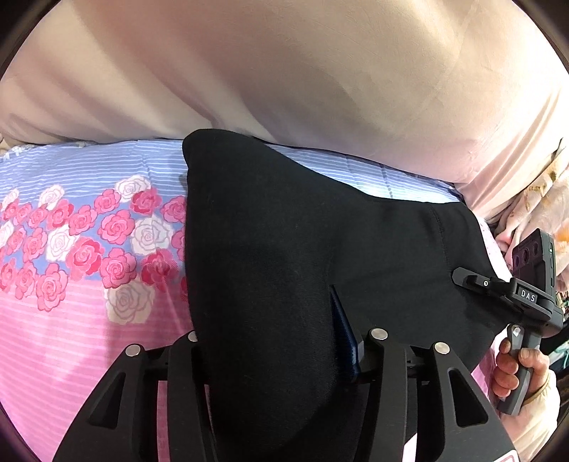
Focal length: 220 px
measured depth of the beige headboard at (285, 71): 0.151 metres.
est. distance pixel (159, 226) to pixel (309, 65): 0.183 metres.
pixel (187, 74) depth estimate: 0.147 metres.
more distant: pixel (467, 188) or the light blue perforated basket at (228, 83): Not found.
